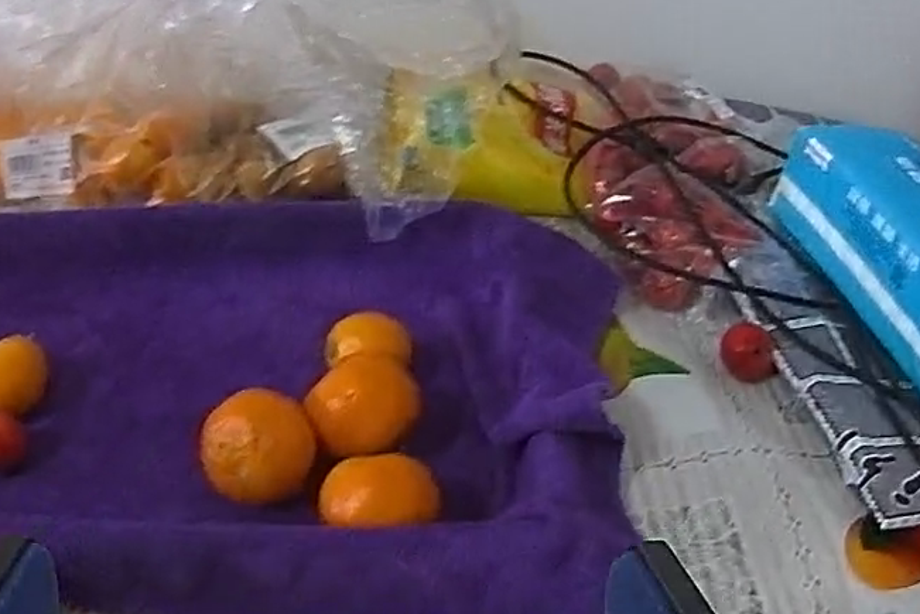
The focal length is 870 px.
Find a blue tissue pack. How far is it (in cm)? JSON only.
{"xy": [907, 242], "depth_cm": 33.1}
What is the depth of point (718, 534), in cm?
30.5
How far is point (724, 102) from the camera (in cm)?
53.9
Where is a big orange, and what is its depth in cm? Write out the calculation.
Position in the image: (256, 446)
Opposite edges: (199, 447), (315, 447)
Span in the image = 315 − 199 = 116 px
Real span ≈ 4.2 cm
Distance from the camera = focal length × real span / span in the image = 870 × 4.2 / 116 = 31.5 cm
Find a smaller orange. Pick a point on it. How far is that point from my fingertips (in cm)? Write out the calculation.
Where the fingertips would meet: pixel (339, 560), depth ≈ 12.9 cm
Smaller orange: pixel (366, 402), depth ≈ 31.9 cm
Ahead = object depth − fingertip depth = 31.9 − 12.9 = 19.0 cm
Right of the fingertips ≈ 1.1 cm
Down from the fingertips ≈ -0.6 cm
Straight-line distance = √(ahead² + right² + down²) = √(19.0² + 1.1² + (-0.6)²) = 19.0 cm
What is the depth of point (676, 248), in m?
0.408
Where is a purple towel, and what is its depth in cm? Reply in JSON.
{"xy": [154, 311], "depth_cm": 42.1}
